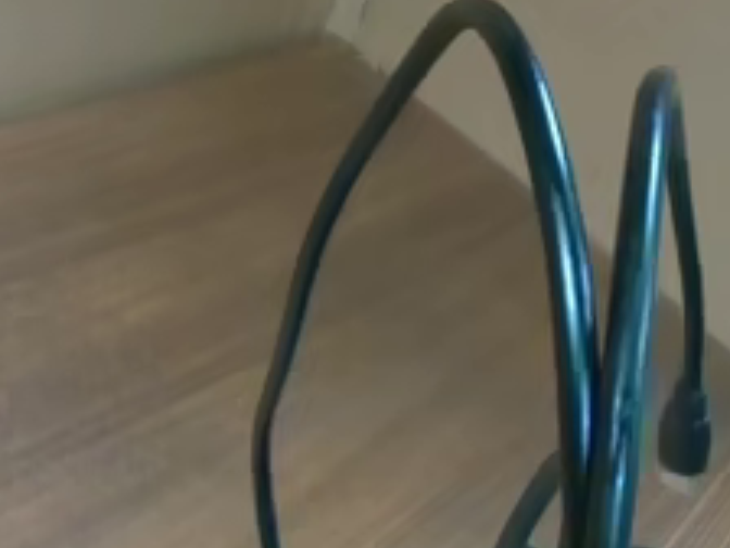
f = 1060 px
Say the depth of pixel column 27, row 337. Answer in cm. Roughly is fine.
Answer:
65 cm
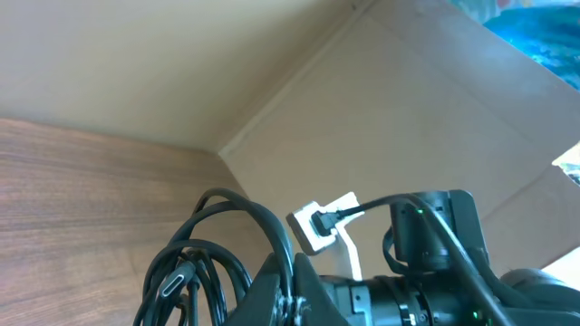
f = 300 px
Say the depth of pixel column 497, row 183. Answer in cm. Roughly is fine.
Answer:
67 cm
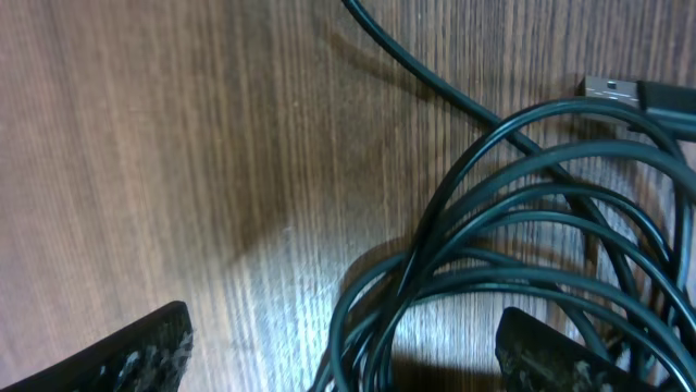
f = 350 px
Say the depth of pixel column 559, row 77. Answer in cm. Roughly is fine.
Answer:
10 cm
